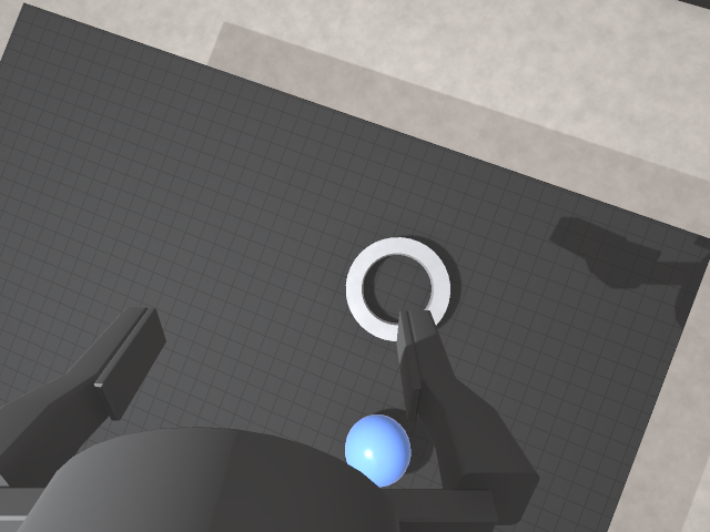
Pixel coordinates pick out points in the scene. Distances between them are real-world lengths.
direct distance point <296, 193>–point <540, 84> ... 121.9 centimeters
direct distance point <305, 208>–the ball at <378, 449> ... 26.4 centimeters
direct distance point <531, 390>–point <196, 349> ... 37.6 centimeters
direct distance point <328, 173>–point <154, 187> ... 21.0 centimeters
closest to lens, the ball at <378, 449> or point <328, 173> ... the ball at <378, 449>
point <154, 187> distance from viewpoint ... 46.5 centimeters
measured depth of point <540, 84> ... 130.8 centimeters
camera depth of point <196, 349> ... 45.2 centimeters
